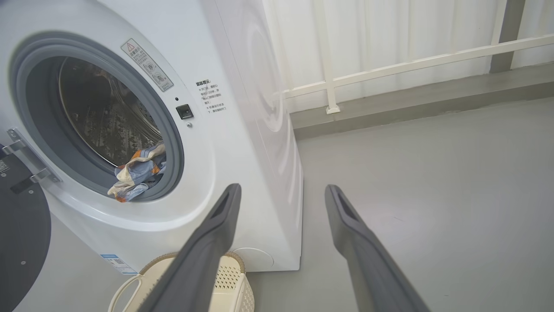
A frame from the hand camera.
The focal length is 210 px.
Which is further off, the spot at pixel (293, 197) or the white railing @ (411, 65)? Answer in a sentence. The farther one is the white railing @ (411, 65).
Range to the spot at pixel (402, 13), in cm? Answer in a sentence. The depth is 97.5 cm.
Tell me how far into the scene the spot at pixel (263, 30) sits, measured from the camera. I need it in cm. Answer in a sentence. That's 50.2 cm.
